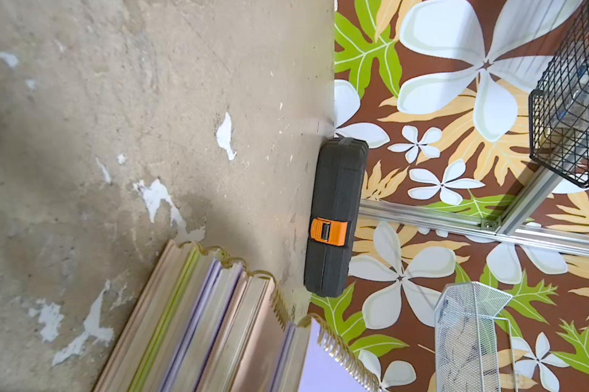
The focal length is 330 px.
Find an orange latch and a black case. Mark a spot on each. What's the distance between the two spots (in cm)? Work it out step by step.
Orange latch: pixel (327, 231), depth: about 52.0 cm
Black case: pixel (343, 153), depth: about 49.4 cm
Offset in the image plane: about 11.1 cm
Depth offset = 52.0 - 49.4 = 2.6 cm
Distance = sqrt(offset in the image plane^2 + depth offset^2) = sqrt(11.1^2 + 2.6^2) = 11.4 cm
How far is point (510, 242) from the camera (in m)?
0.76
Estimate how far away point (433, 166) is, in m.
0.68
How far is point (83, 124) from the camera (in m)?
0.11
